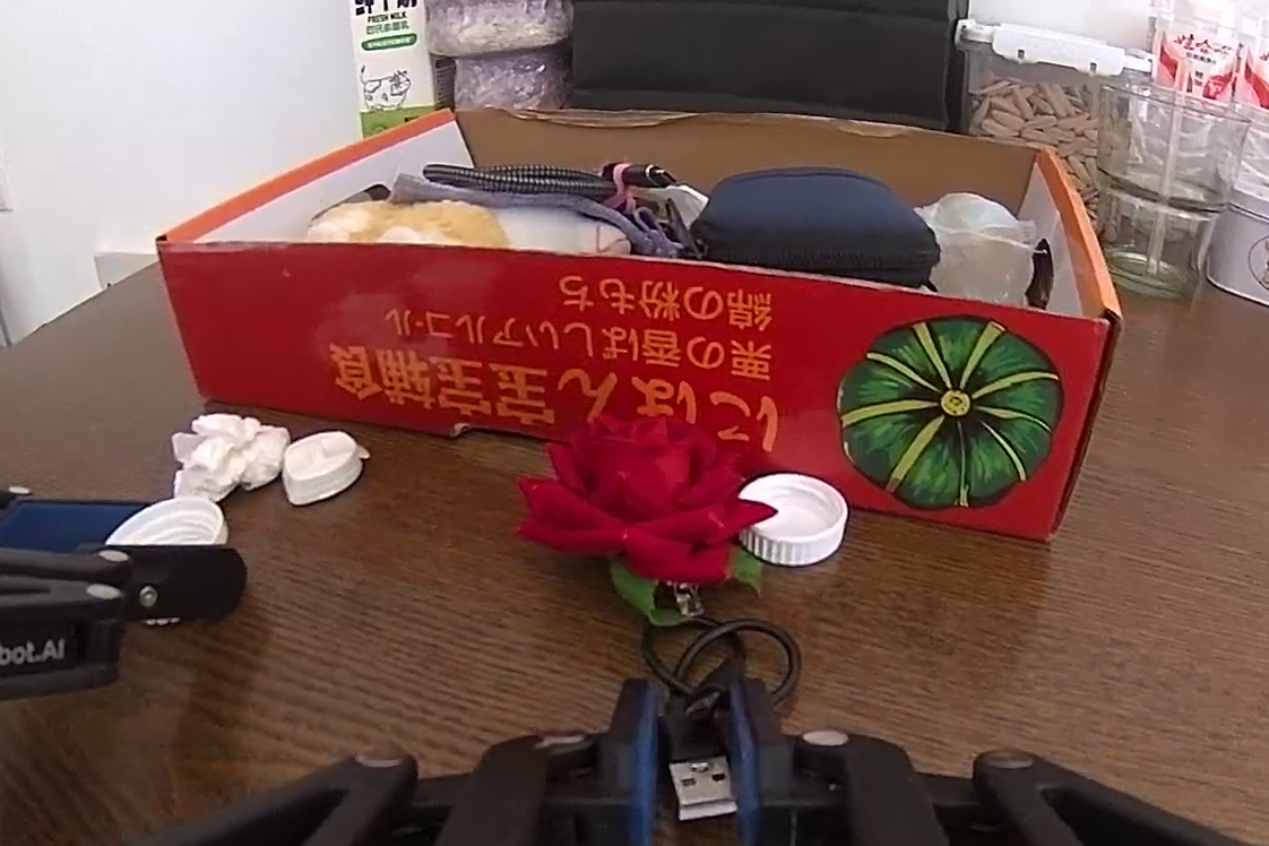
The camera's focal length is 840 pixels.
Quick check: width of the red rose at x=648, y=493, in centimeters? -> about 5.3 cm
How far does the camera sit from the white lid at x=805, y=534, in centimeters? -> about 21.8 cm
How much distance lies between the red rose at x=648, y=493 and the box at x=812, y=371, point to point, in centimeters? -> about 5.5 cm
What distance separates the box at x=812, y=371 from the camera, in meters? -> about 0.217 m
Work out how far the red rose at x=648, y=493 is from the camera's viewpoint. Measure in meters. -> about 0.200 m
